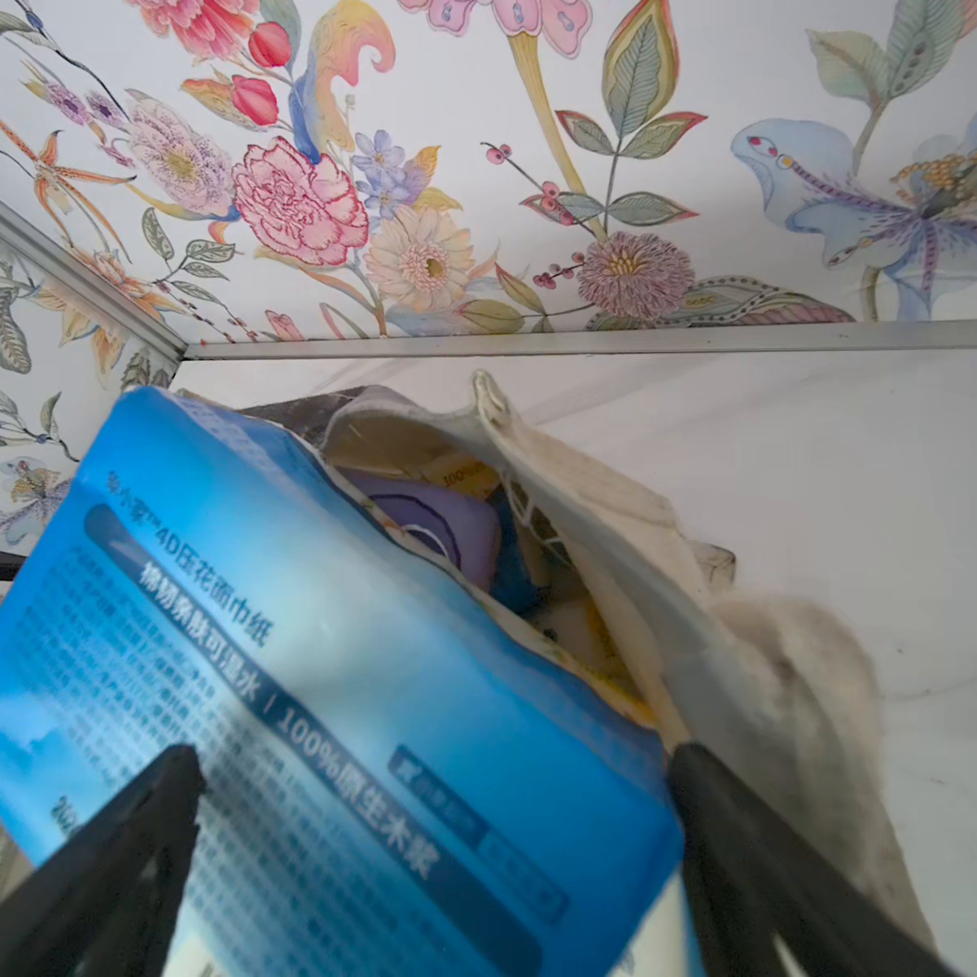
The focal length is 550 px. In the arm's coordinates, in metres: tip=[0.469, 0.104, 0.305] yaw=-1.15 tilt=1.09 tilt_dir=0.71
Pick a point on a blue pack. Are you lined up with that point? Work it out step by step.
Blue pack: at (440, 822)
Going straight down, the gripper lands at: (434, 780)
Error right in the picture ~ 0.005 m
Error up in the picture ~ -0.007 m
Picture right, in the arm's axes = (cos(yaw), sin(yaw)) = (cos(-1.15), sin(-1.15)) = (0.408, -0.913)
Picture up, in the arm's axes = (-sin(yaw), cos(yaw)) = (0.913, 0.408)
Move = error right * picture right + error up * picture up = 0.005 * (0.408, -0.913) + (-0.007) * (0.913, 0.408) = (-0.004, -0.007) m
Goal = tip + move = (0.469, 0.104) + (-0.004, -0.007) = (0.465, 0.097) m
Length of the move = sqrt((-0.004)**2 + (-0.007)**2) = 0.008 m
Lined up (within 0.02 m)? 0.008 < 0.02, so yes
